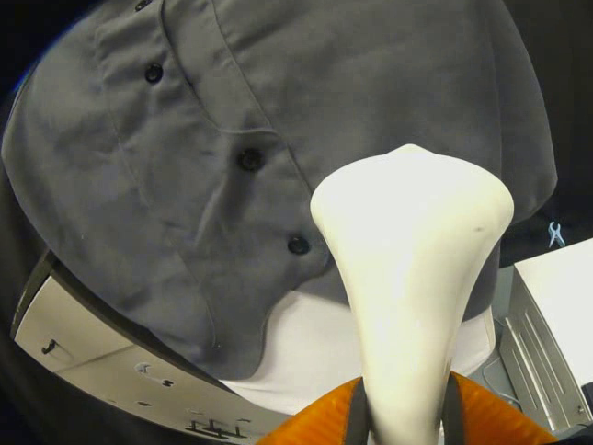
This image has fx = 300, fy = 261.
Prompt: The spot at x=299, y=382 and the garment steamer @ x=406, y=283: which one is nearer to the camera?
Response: The garment steamer @ x=406, y=283

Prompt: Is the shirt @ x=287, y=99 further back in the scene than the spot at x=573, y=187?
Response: No

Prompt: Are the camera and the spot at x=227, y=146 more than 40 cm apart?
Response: No

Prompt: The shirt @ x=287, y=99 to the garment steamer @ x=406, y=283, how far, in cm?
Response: 14.0 cm

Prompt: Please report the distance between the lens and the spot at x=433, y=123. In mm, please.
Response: 164 mm

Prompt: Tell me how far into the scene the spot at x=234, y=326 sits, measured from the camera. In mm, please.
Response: 259 mm

